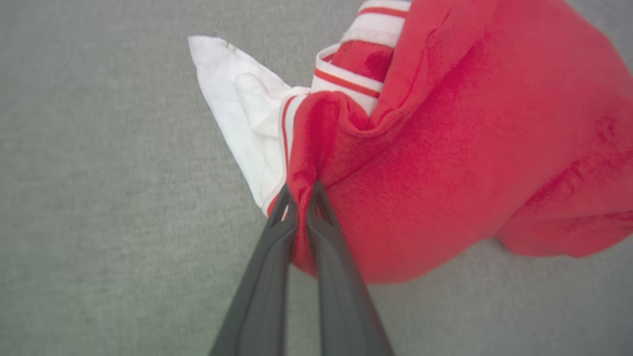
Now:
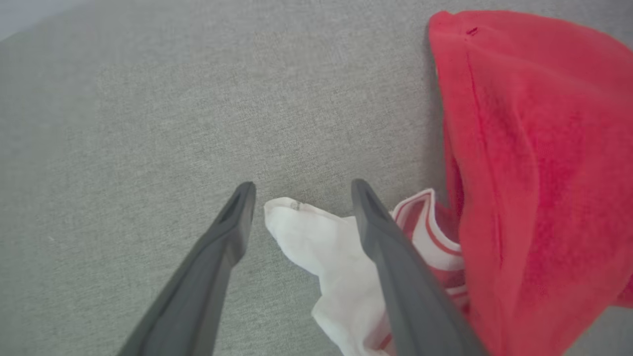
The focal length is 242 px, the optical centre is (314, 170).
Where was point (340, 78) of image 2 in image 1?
[277, 25]
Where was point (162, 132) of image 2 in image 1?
[81, 52]
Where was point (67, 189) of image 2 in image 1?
out of view
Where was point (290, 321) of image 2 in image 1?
[161, 255]
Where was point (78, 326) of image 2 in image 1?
out of view
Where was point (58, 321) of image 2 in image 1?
out of view
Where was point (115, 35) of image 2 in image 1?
out of view
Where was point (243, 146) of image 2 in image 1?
[159, 69]
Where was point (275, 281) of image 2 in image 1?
[155, 205]
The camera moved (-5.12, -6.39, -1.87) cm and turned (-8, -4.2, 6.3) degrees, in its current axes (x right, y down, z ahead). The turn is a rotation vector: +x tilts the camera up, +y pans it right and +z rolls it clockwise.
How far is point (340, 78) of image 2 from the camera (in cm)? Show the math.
Same point in image 1: (277, 25)
Lens distortion: small
Corrected for the turn = (277, 25) rotated by (8, 4.2, -6.3) degrees = (273, -19)
Disparity in y = -19 - 78 = -97 px
Pixels from centre = -19 - 170 = -189 px
Depth = (focal length * move down - pixels from centre * move ahead) / disparity = (242 * (-6.39) - (-189) * (-1.87)) / (-97) = (-1546.38 - 353.43) / (-97) = -1899.81 / (-97) = 19.6 cm
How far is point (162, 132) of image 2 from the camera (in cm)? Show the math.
Same point in image 1: (81, 52)
Lens distortion: too large to triangulate
Estimated depth: about 19.1 cm
